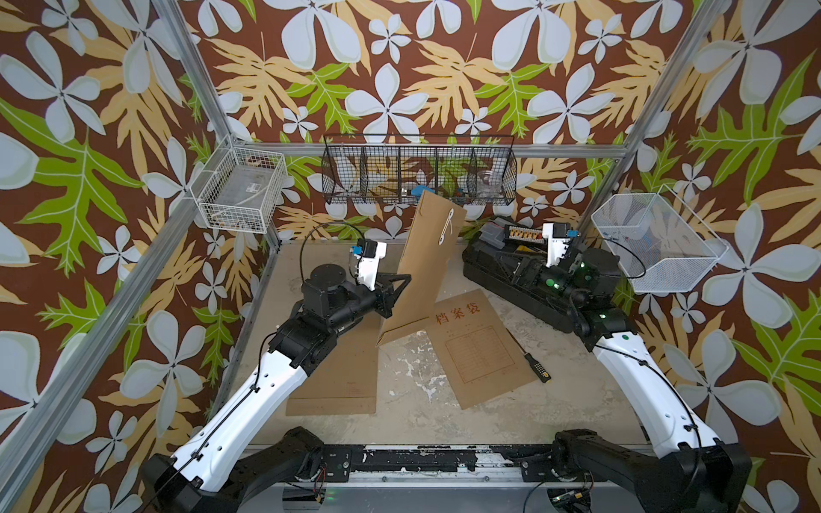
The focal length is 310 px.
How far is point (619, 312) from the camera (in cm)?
55.4
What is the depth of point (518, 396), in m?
0.864
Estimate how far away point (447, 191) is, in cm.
110.3
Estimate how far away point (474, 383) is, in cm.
88.5
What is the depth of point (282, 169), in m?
0.928
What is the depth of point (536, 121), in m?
0.897
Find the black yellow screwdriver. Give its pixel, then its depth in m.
(544, 376), 0.869 m
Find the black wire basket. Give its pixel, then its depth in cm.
(401, 169), 98.5 cm
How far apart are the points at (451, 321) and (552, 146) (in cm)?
62.3
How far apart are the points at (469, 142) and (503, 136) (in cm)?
9.8
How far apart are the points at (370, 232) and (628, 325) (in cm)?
91.4
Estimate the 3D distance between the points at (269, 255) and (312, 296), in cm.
87.6
